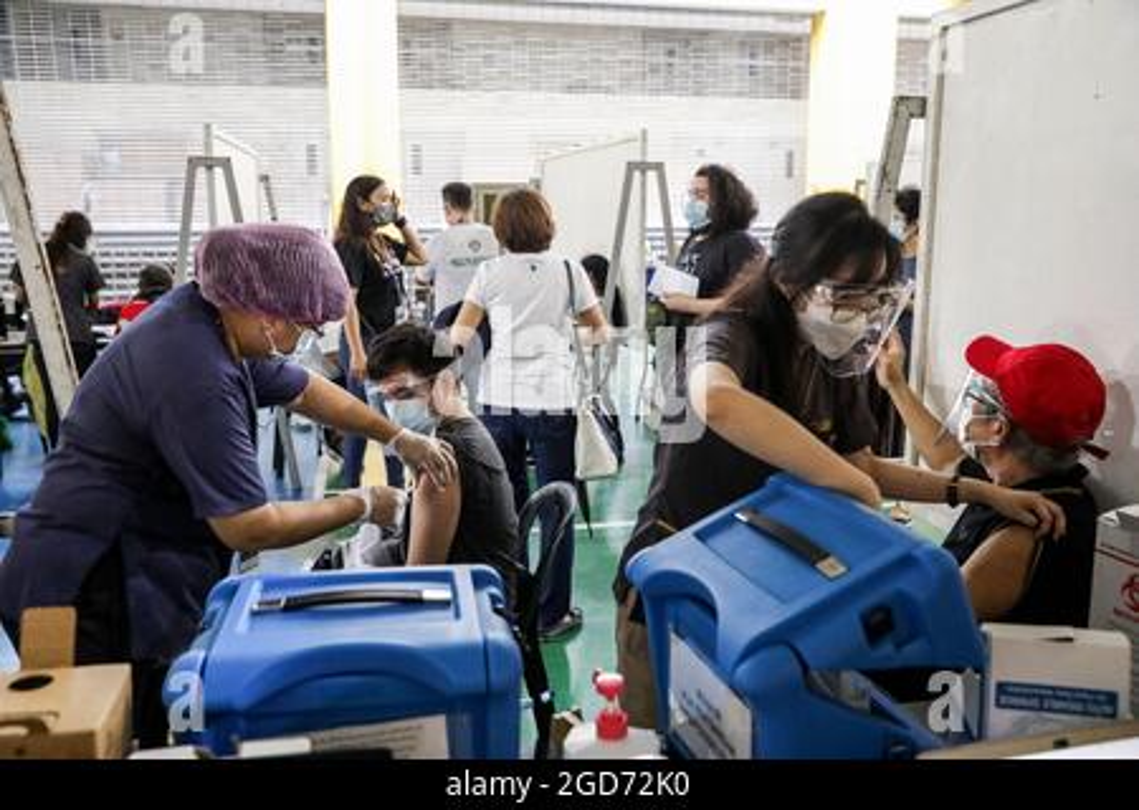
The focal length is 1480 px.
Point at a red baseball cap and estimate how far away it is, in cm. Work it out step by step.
Location: (1044, 391)
Opposite edges: (975, 340), (1104, 451)
Size in the image = sqrt((1104 - 975)^2 + (451 - 340)^2) = 170 px
Real size: about 27.7 cm
Depth = focal length * real size / size in the image = 1480 * 27.7 / 170 = 241.2 cm
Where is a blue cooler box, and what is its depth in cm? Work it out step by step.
Location: (355, 664)
Opposite edges: (170, 669), (520, 661)
Size in the image = sqrt((520 - 170)^2 + (669 - 661)^2) = 350 px
Real size: about 41.8 cm
Depth = focal length * real size / size in the image = 1480 * 41.8 / 350 = 176.8 cm
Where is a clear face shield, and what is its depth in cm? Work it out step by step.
Location: (854, 322)
Opposite edges: (816, 348), (909, 282)
Size in the image = sqrt((909 - 816)^2 + (348 - 282)^2) = 114 px
Real size: about 18.1 cm
Depth = focal length * real size / size in the image = 1480 * 18.1 / 114 = 235.0 cm
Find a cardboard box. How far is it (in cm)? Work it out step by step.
Location: (1054, 679)
Opposite edges: (985, 687), (1130, 672)
Size in the image = sqrt((1130 - 985)^2 + (687 - 672)^2) = 146 px
Real size: about 19.6 cm
Depth = focal length * real size / size in the image = 1480 * 19.6 / 146 = 198.7 cm
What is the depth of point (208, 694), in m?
1.736
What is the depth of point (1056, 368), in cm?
240.1
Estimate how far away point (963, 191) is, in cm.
294.1
